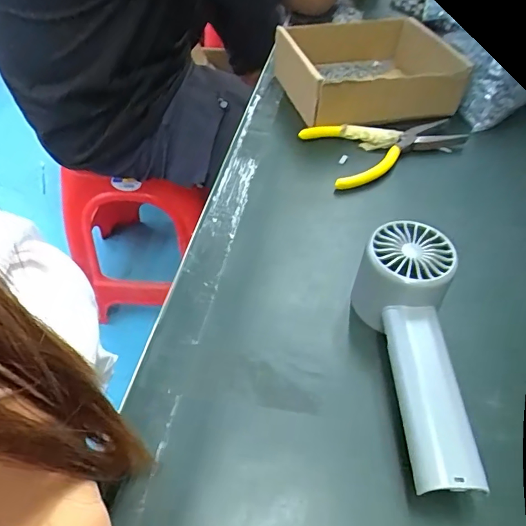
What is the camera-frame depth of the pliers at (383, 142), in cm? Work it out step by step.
Edges: (297, 134), (445, 123)
Physical size parallel to the image plane ≈ 14.4 cm
Apparent size = √((445 - 297)² + (134 - 123)²) = 148 px
Focal length ≈ 460 px
Distance = focal length · physical size / apparent size = 460 · 14.4 / 148 = 44.8 cm
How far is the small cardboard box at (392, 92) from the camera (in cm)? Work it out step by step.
Edges: (277, 80), (471, 63)
Physical size parallel to the image plane ≈ 21.3 cm
Apparent size = √((471 - 277)² + (80 - 63)²) = 195 px
Distance = focal length · physical size / apparent size = 460 · 21.3 / 195 = 50.2 cm
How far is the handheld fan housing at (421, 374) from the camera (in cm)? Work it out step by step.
Edges: (396, 220), (434, 491)
Physical size parallel to the image plane ≈ 15.6 cm
Apparent size = √((434 - 396)² + (491 - 220)²) = 274 px
Distance = focal length · physical size / apparent size = 460 · 15.6 / 274 = 26.2 cm
